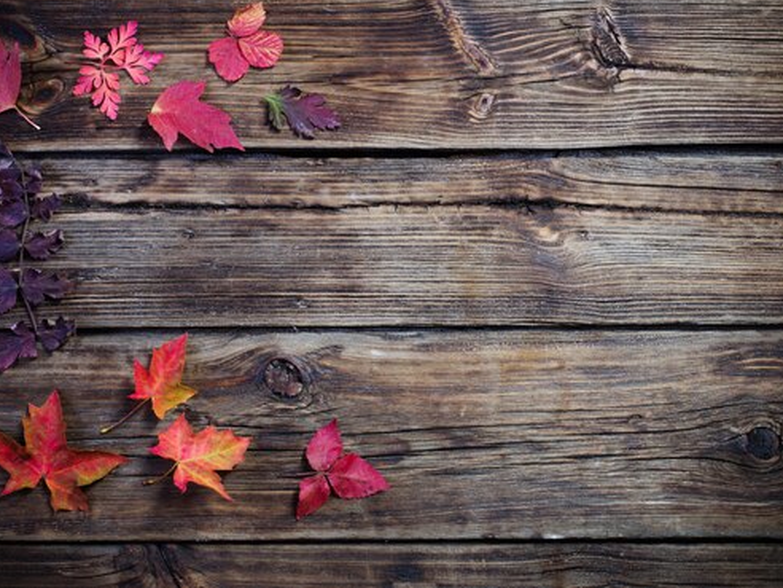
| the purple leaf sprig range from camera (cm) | 89 |
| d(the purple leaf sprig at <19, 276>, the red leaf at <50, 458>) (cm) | 14 |
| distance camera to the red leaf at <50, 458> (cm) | 87 |
